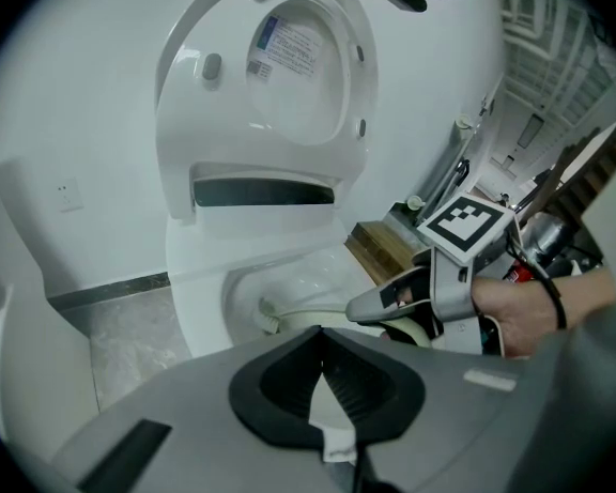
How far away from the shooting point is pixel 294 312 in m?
0.455

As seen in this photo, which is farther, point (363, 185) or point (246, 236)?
point (363, 185)

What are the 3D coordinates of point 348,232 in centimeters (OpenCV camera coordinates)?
(27.9, -9.8, 110.1)

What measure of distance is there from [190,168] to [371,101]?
398mm

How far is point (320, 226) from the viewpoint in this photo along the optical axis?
393 mm

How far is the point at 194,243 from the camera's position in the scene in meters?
0.231

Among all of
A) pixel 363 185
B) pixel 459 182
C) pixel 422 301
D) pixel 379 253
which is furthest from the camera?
pixel 459 182

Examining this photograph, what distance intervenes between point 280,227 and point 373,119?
1.127ft

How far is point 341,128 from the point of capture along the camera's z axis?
0.897ft

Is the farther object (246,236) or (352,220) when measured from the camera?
(352,220)

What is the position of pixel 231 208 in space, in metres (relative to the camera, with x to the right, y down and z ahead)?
(-0.122, -0.061, 0.241)

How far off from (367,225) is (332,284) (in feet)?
2.612

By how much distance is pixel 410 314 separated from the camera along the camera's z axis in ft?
0.433

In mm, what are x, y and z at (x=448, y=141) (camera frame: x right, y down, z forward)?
(1156, -877, 928)

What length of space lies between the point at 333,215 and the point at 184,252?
1.126 ft

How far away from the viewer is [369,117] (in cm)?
29.8

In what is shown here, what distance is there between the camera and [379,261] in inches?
38.90

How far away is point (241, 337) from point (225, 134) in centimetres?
36.5

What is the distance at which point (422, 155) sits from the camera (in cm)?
89.1

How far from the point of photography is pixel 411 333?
12.7cm

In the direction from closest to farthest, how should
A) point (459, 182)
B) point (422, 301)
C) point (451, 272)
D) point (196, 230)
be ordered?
1. point (451, 272)
2. point (422, 301)
3. point (196, 230)
4. point (459, 182)

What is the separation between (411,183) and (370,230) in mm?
540

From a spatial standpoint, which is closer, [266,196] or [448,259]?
[448,259]
